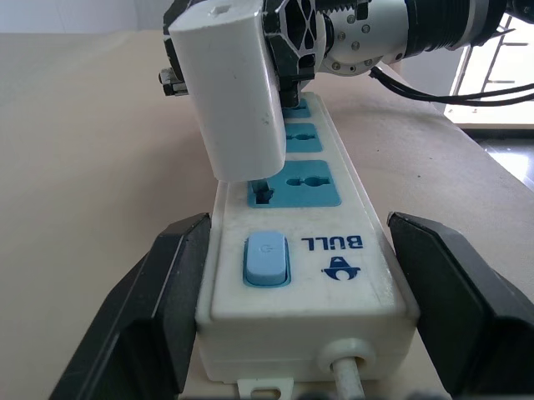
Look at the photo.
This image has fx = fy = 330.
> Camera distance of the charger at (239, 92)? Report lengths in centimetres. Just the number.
9
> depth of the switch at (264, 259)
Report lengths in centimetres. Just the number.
9
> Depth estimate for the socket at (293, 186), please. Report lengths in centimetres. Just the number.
13
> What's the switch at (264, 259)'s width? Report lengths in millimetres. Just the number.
13
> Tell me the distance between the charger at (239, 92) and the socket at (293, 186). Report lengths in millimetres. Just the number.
52
